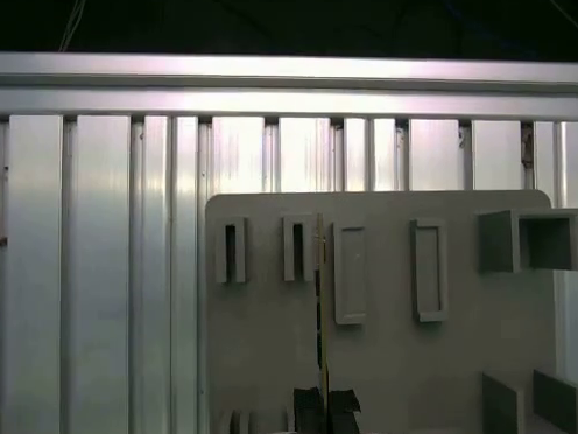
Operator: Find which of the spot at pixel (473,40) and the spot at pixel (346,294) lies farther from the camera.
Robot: spot at pixel (473,40)
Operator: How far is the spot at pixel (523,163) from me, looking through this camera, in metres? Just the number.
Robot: 0.289
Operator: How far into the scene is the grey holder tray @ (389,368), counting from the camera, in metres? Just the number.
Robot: 0.266
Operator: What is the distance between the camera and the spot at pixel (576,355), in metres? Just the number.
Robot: 0.278
